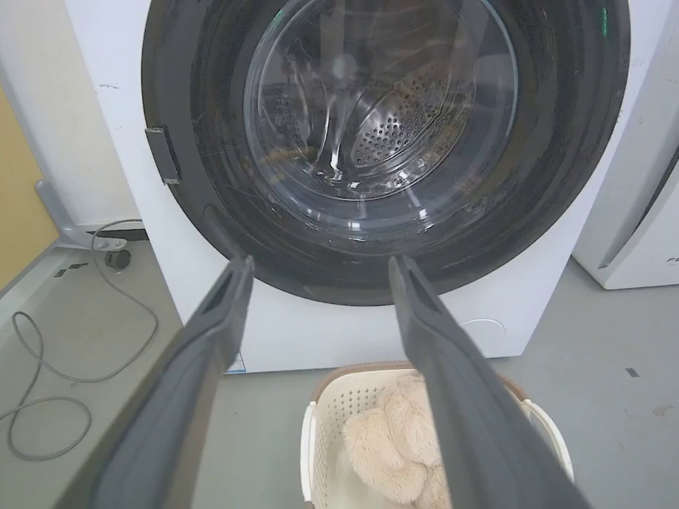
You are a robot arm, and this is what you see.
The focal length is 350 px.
1. What's the range from the camera to the spot at pixel (396, 490), in inches?
17.3 inches
2. The perforated steel drum seen at (402, 127) vs the spot at pixel (153, 352): is the first one farther from the camera?
no
3. What's the range from the camera to the spot at pixel (655, 330), in inches?
29.5 inches
4. I want to know how far the spot at pixel (32, 230) is from the camera. Use inches.
34.2 inches
5. Does the spot at pixel (79, 355) fall at a range of less than 59 inches from the camera?
yes
6. Which is nearer to us in this shot, the spot at pixel (607, 112) or the spot at pixel (617, 166)?
the spot at pixel (607, 112)
7. Any idea how far the perforated steel drum seen at (402, 127) is from the spot at pixel (32, 230), in inches?
39.2 inches
